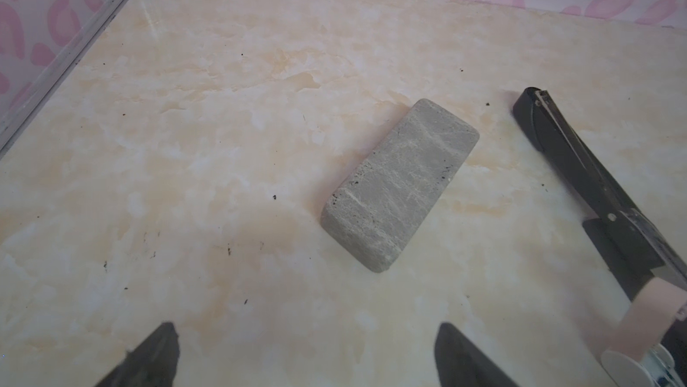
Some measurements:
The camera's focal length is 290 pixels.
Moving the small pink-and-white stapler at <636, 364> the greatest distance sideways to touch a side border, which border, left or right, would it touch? left
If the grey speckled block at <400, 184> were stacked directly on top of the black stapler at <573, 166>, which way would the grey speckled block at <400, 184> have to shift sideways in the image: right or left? right
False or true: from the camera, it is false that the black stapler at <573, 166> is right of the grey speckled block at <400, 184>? false
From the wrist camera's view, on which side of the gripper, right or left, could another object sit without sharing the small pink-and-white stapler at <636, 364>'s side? left
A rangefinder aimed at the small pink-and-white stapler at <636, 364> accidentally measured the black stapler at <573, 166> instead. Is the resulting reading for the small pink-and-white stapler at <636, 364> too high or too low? too high
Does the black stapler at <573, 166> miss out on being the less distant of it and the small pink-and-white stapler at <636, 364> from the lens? yes
